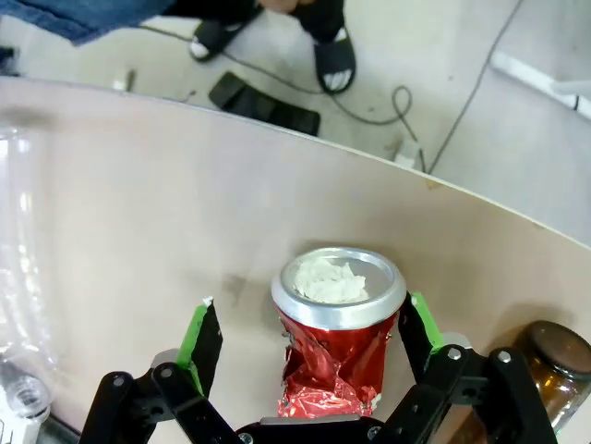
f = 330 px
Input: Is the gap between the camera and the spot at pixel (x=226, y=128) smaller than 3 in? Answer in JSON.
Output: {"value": false}
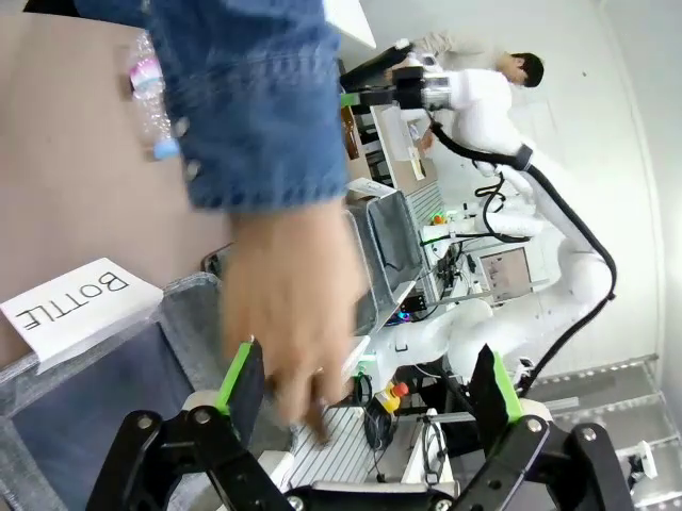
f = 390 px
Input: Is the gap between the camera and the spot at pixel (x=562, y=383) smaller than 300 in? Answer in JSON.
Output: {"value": true}
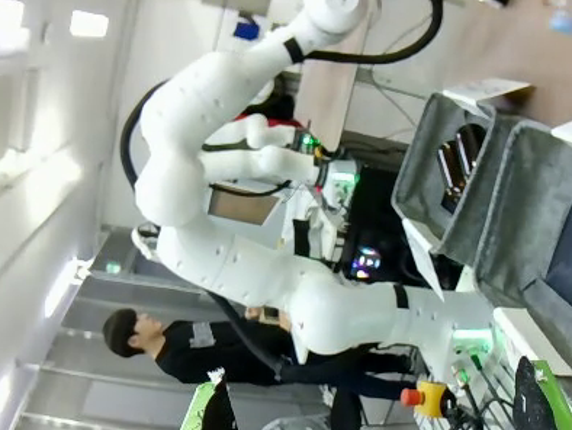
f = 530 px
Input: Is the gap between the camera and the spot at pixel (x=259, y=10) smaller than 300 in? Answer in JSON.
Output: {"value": true}
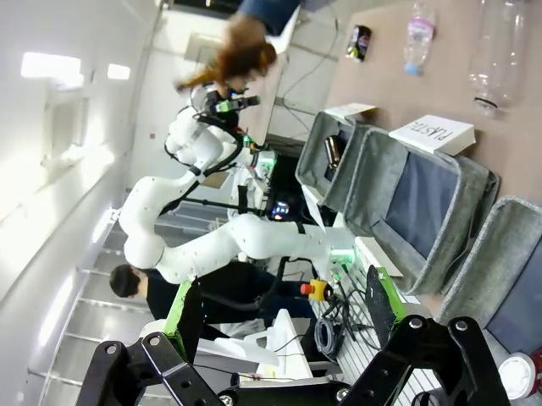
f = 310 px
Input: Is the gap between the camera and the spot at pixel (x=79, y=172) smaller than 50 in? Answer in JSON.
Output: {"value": false}
